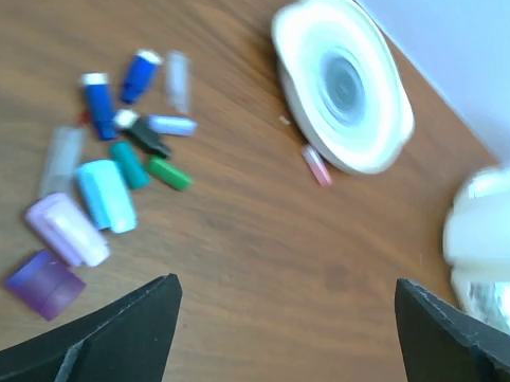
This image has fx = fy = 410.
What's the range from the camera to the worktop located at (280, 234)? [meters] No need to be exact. ~0.36m
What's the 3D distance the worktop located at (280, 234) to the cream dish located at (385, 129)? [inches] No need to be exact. ~8in
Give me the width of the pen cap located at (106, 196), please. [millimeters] ~25mm
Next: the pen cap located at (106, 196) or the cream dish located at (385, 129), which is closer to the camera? The pen cap
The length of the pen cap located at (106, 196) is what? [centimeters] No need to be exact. ~5cm
